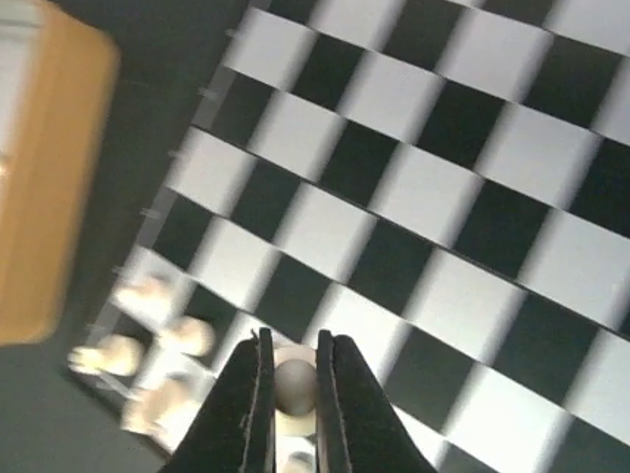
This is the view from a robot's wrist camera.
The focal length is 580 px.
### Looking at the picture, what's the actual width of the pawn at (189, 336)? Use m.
0.015 meters

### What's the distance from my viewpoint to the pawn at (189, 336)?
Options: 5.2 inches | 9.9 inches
9.9 inches

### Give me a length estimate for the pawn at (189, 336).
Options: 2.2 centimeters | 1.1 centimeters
2.2 centimeters

